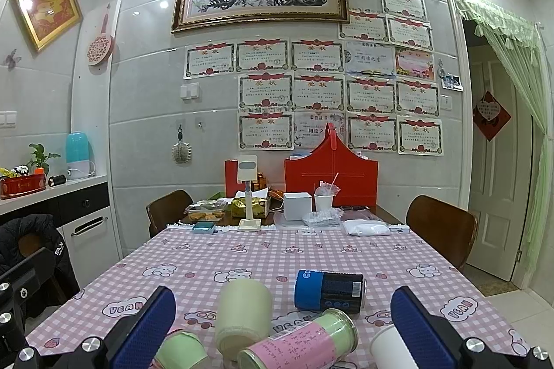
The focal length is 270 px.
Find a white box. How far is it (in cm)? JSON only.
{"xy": [296, 203], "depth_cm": 97.7}
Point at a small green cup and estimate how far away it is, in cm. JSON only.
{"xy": [182, 357], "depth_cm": 25.8}
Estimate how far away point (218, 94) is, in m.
1.29
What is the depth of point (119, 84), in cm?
128.3
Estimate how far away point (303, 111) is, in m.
1.29
